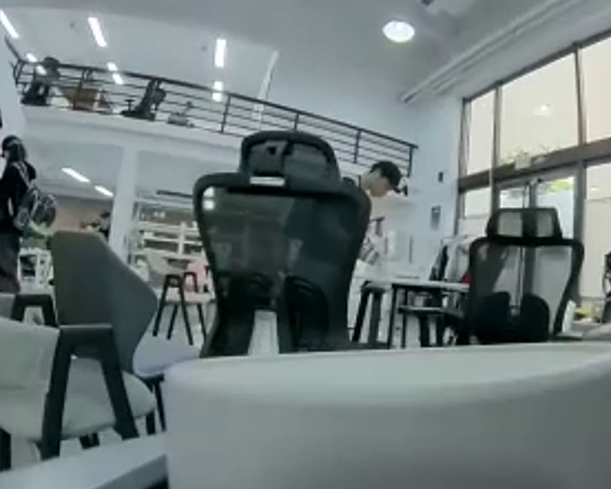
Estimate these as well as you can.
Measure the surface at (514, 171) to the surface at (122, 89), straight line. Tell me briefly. Best guess: 6.64 m.
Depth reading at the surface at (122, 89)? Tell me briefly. 5.62 m or so.
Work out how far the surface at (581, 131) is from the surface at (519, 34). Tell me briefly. It's about 1.79 m.
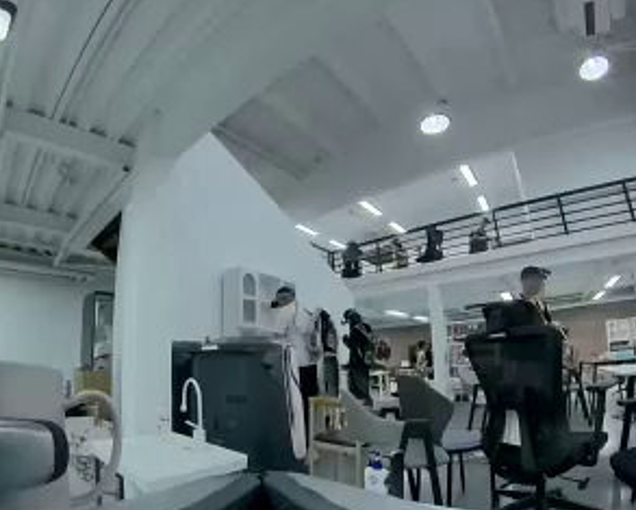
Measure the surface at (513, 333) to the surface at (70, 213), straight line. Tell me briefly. Best guess: 4.21 m.
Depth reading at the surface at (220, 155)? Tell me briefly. 4.02 m or so.
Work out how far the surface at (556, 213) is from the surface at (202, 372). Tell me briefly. It's about 6.23 m.
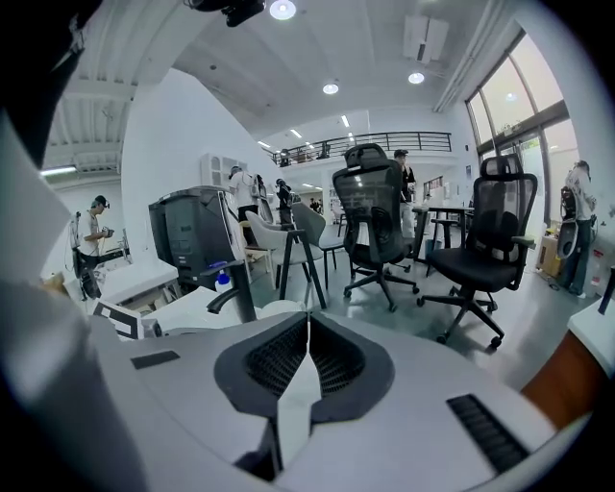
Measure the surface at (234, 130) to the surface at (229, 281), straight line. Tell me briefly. Best guess: 3.89 m.
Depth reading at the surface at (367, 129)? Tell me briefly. 4.94 m or so.
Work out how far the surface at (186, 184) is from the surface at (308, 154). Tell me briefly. It's about 5.30 m.
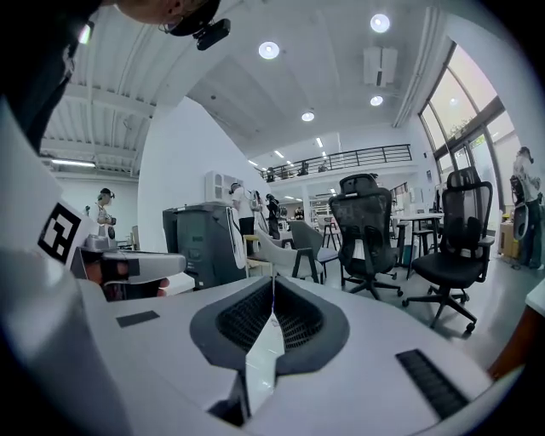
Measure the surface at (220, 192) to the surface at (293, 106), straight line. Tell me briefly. Best guess: 5.12 m.
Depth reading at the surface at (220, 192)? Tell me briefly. 2.60 m or so.
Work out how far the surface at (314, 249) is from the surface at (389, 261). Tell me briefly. It's about 0.62 m.
